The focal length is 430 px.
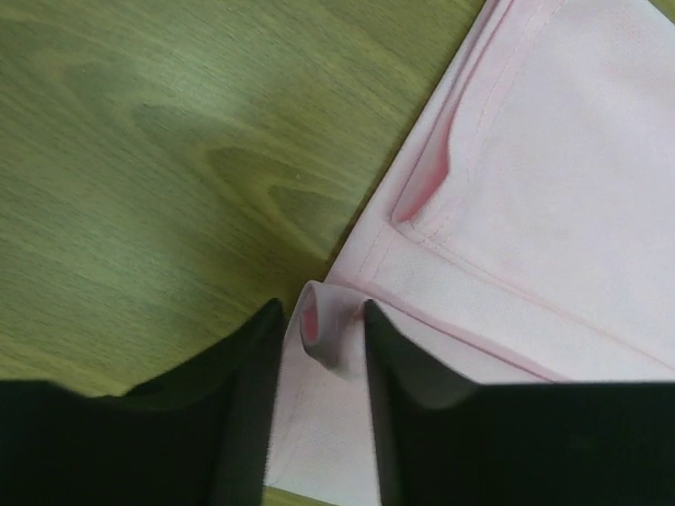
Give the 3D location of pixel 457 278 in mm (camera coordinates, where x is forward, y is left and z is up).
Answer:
(171, -48, -10)

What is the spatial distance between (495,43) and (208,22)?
0.097 meters

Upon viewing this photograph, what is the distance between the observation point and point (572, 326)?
18.9 centimetres

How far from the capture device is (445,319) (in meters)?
0.175

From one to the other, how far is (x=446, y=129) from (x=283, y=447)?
14.1 cm

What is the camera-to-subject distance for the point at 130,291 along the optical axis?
0.150 meters

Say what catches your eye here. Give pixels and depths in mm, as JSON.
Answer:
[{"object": "pink cloth", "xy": [556, 207], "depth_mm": 172}]

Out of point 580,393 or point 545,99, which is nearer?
point 580,393

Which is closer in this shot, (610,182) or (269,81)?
(269,81)

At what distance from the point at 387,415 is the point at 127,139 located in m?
0.116

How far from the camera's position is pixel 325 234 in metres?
0.158

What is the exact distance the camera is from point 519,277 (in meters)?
0.177

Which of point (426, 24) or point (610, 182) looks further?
point (610, 182)

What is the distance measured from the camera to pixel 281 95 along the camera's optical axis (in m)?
0.143

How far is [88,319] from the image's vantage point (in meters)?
0.150

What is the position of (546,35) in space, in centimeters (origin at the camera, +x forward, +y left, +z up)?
(15.3, -7.5, 7.8)

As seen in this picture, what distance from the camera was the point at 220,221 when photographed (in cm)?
15.0

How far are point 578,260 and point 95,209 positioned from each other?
0.187 m
